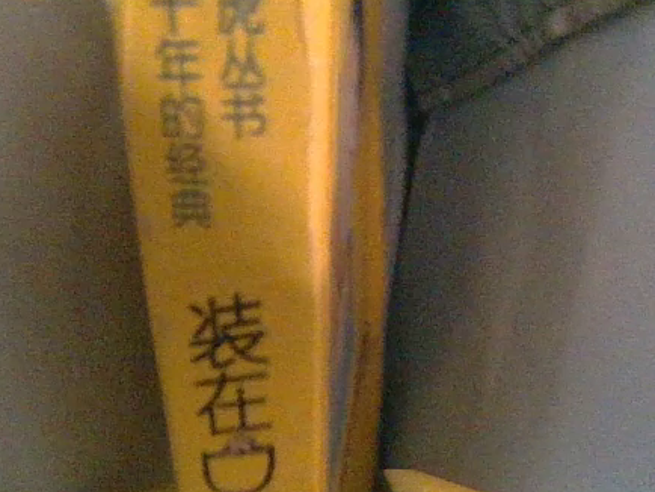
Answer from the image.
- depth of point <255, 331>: 0.05 metres.
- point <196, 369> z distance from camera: 0.05 metres.
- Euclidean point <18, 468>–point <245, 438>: 0.03 metres.
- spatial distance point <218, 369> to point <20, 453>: 0.03 metres.
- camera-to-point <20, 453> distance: 0.07 metres.
